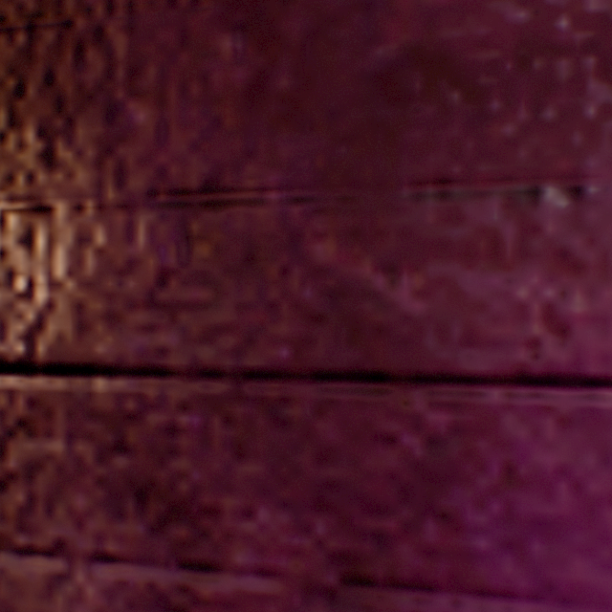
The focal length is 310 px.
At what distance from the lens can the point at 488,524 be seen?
59cm

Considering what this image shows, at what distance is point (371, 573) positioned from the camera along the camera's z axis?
614 millimetres

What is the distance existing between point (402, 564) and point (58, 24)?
137cm

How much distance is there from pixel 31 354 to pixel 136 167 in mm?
482

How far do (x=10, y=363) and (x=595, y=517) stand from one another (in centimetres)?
125

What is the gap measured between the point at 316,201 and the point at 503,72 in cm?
43

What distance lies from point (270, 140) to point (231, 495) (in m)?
0.75

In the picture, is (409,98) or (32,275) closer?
(409,98)

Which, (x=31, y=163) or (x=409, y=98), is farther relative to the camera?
(x=31, y=163)

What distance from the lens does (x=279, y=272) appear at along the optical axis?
0.63m

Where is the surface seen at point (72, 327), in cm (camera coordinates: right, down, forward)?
(-52, 5, 68)

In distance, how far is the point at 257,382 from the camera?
0.64 m

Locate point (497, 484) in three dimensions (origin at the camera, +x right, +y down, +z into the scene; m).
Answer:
(0.37, 0.34, 0.59)

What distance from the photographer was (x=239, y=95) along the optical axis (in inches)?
25.3

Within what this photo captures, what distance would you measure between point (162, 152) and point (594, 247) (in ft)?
2.89

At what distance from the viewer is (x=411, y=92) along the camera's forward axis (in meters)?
0.61

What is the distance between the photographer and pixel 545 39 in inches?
22.8

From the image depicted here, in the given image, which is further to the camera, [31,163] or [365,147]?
[31,163]

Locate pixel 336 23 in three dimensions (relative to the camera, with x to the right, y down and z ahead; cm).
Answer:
(6, -57, 62)

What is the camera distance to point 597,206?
571mm

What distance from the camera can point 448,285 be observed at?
23.5 inches
